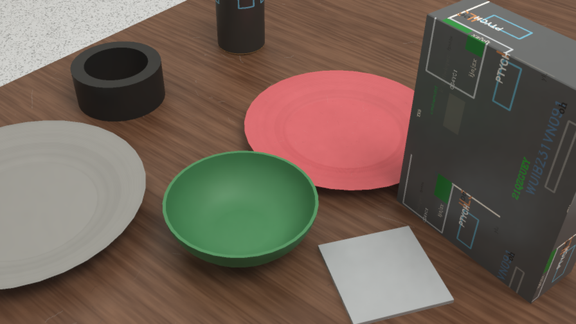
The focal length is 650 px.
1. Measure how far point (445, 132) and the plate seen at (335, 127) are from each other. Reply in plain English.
I get 20.6 centimeters.
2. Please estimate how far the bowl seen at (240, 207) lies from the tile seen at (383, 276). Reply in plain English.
It comes to 16.1 centimeters.
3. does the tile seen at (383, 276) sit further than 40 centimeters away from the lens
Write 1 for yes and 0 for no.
1
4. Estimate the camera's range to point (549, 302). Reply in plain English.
Somewhere near 57.5 centimeters.
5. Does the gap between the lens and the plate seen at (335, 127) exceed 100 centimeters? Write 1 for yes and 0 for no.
0
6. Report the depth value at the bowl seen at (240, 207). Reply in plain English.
Close to 65.7 centimeters.
